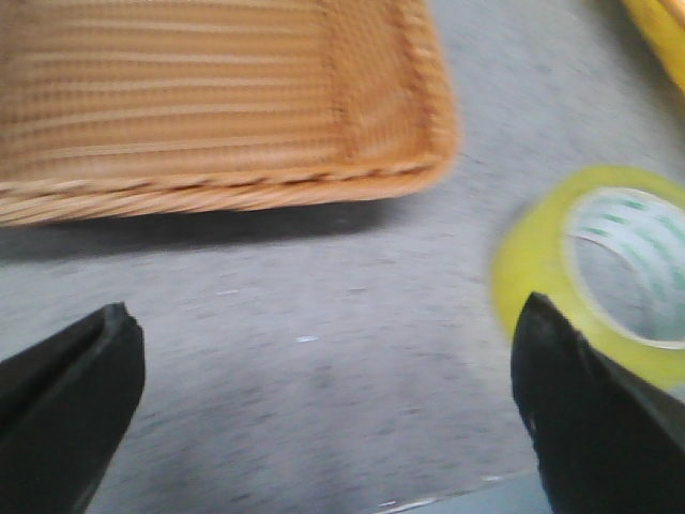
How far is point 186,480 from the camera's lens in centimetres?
21.3

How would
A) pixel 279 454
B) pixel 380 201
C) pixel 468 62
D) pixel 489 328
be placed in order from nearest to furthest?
pixel 279 454 → pixel 489 328 → pixel 380 201 → pixel 468 62

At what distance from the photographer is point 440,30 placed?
370 millimetres

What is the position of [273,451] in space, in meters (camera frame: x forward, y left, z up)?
(0.223, 0.030, -0.092)

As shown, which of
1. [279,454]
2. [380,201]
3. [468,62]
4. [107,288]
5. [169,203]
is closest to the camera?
[169,203]

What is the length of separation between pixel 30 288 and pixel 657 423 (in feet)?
0.813

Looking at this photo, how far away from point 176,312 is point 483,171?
0.191 metres

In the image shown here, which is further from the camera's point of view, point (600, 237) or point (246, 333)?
point (600, 237)

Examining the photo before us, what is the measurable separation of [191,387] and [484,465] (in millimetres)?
134

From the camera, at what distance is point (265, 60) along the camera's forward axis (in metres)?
0.314

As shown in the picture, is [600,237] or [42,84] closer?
[42,84]

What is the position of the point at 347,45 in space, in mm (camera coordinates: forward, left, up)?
(312, -2, 111)

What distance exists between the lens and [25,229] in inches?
9.79

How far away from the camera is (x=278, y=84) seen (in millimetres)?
307

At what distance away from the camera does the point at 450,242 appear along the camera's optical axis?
287 millimetres

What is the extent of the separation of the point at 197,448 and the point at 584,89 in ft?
1.083

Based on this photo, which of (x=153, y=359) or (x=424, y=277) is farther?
(x=424, y=277)

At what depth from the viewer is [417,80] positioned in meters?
0.255

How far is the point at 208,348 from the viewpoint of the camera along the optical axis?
23.8 centimetres

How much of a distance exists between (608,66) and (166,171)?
12.47 inches

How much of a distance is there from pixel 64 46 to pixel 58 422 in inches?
11.01

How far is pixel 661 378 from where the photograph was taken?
0.224 m

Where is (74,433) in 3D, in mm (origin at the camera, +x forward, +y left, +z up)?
(77, 39, -29)
